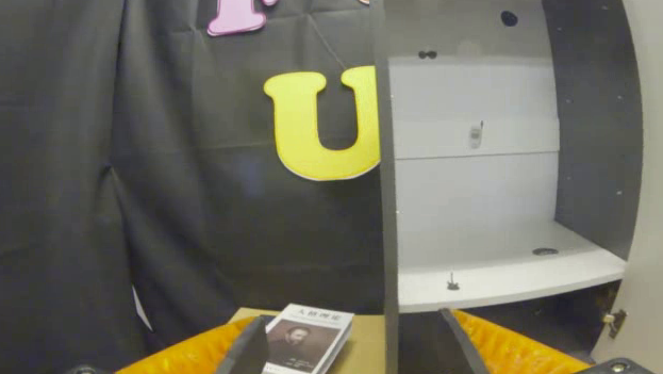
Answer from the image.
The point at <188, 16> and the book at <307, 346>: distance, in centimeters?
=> 110.4 cm.
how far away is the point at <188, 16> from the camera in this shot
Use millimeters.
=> 898 mm.
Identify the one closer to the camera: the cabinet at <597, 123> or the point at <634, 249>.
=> The point at <634, 249>.
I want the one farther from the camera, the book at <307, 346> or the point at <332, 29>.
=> The point at <332, 29>.
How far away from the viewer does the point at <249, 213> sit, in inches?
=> 36.8 in.
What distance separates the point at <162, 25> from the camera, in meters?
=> 0.909 m.
